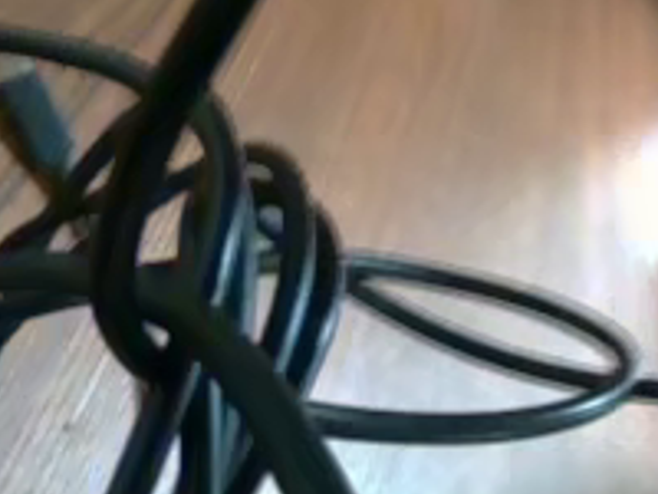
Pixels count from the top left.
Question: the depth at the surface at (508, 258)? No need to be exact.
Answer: Roughly 46 cm

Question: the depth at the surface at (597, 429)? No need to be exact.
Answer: Roughly 45 cm

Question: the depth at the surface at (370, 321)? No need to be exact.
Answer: Roughly 36 cm

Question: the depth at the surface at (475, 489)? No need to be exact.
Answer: Roughly 36 cm

